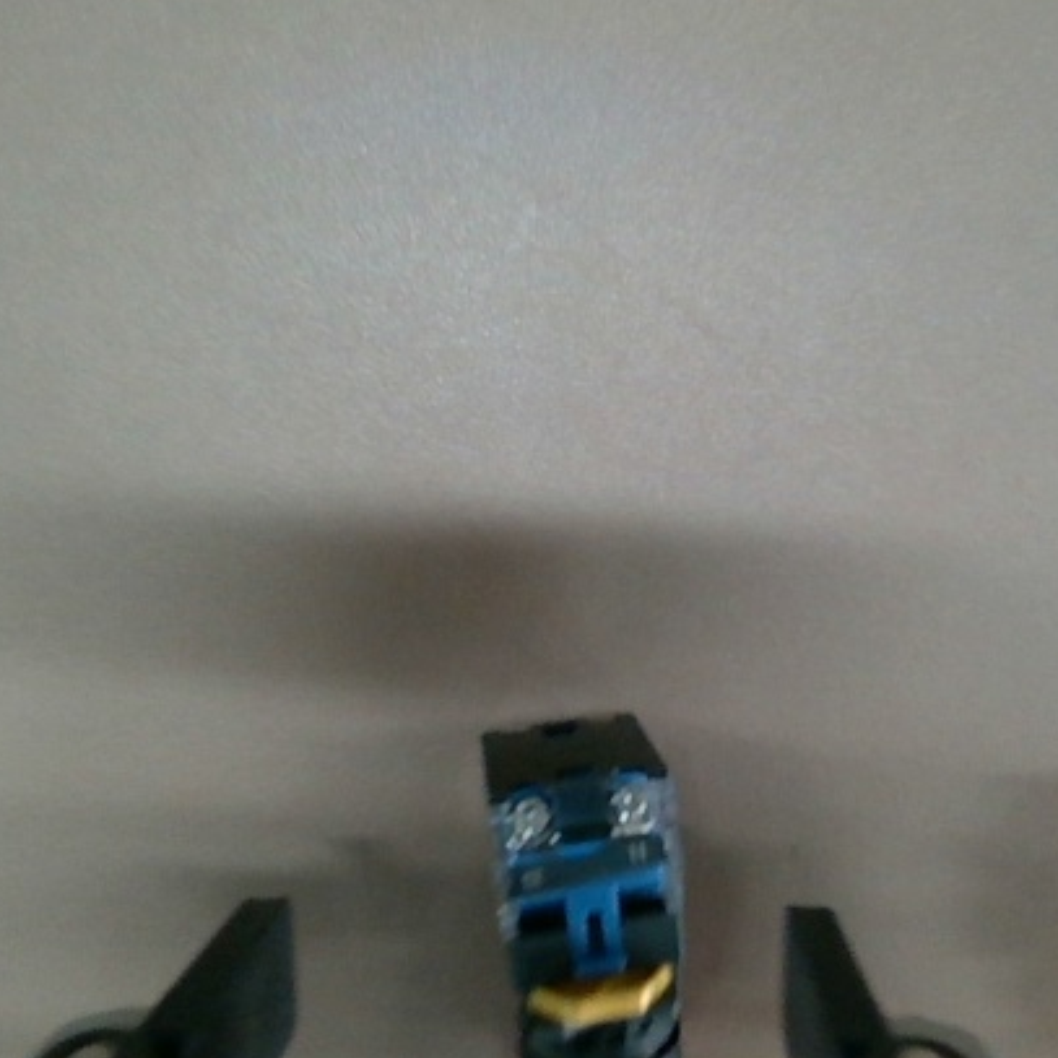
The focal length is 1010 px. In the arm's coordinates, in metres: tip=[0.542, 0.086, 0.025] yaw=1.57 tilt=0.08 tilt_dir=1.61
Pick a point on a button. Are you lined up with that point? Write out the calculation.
Button: at (586, 994)
Spot straight below the gripper: (546, 944)
Error right in the picture ≈ 0.006 m
Error up in the picture ≈ -0.008 m
Picture right, in the arm's axes = (cos(yaw), sin(yaw)) = (cos(1.57), sin(1.57)) = (0.001, 1.000)
Picture up, in the arm's axes = (-sin(yaw), cos(yaw)) = (-1.000, 0.001)
Move = error right · picture right + error up · picture up = 0.006 · (0.001, 1.000) + (-0.008) · (-1.000, 0.001) = (0.008, 0.006) m
New position = tip + move = (0.542, 0.086) + (0.008, 0.006) = (0.550, 0.092) m
Distance to move = √(0.008² + 0.006²) = 0.010 m
Lined up (within 0.02 m)? 0.010 < 0.02, so yes
